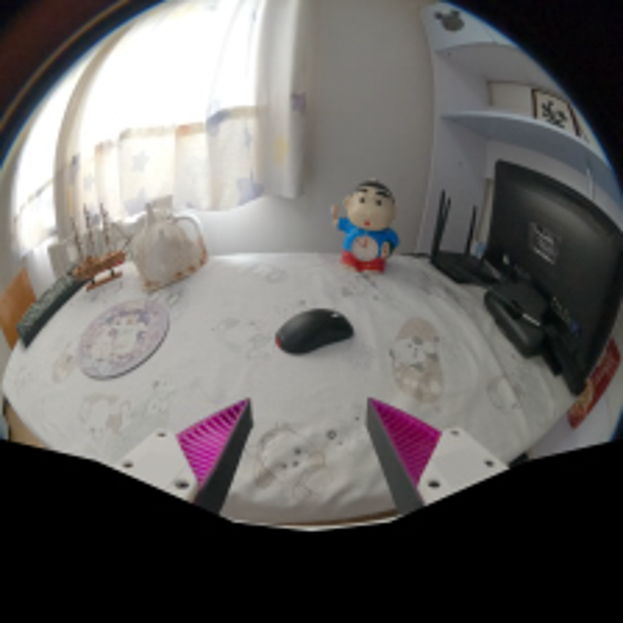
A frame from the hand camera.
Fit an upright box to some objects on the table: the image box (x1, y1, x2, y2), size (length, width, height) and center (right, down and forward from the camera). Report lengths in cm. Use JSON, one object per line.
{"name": "black computer mouse", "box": [275, 309, 353, 353], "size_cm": [12.1, 5.3, 2.9], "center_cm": [0.3, 3.1, 38.4]}

